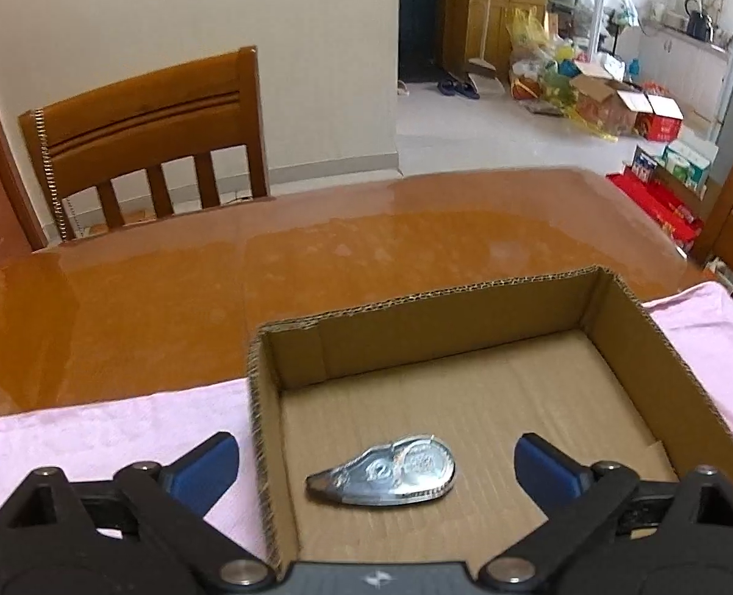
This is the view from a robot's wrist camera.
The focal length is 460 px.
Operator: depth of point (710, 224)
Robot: Approximately 47.2cm.
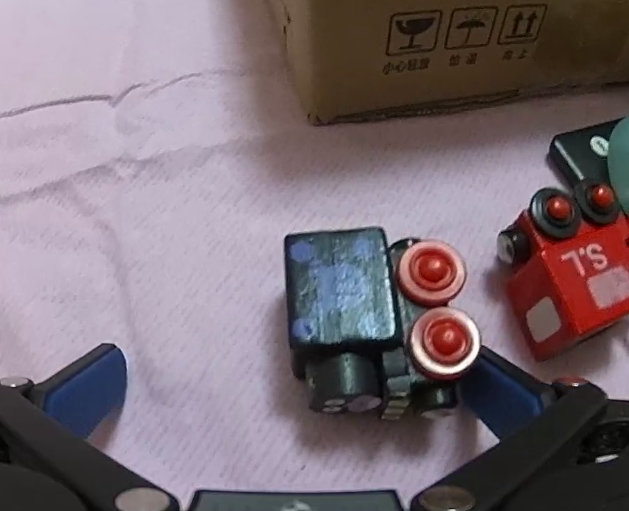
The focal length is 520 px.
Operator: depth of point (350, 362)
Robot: Approximately 13.0cm.
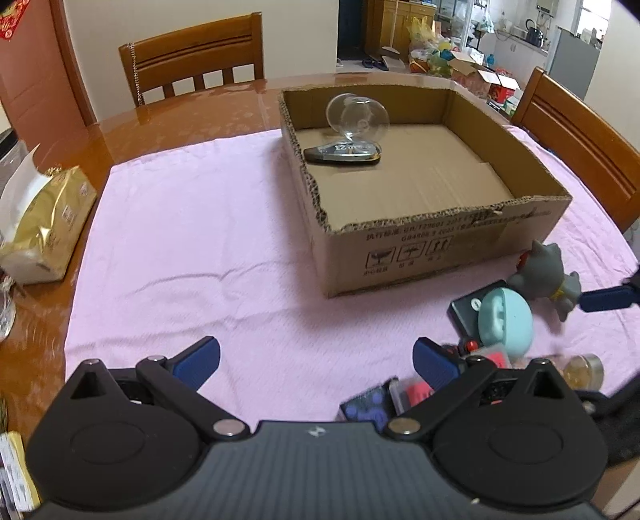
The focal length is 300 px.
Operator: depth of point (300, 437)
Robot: Approximately 5.6cm.
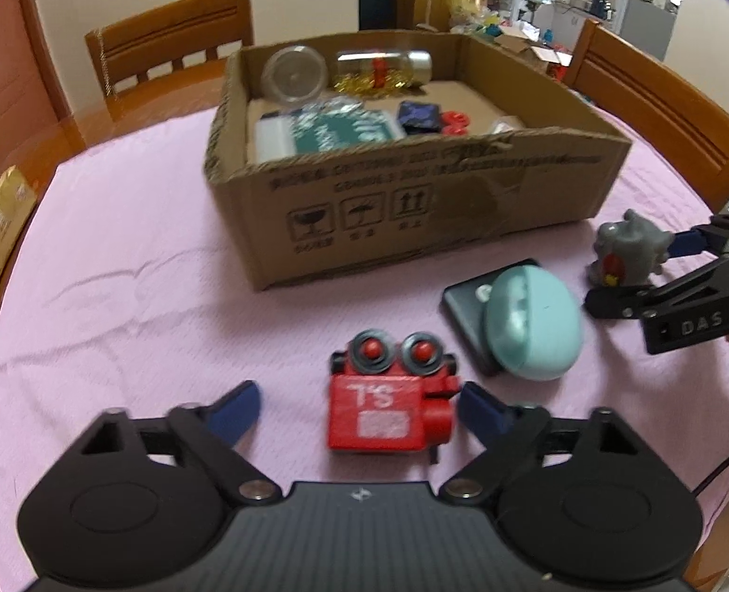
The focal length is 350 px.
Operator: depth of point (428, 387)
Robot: Approximately 12.7cm.
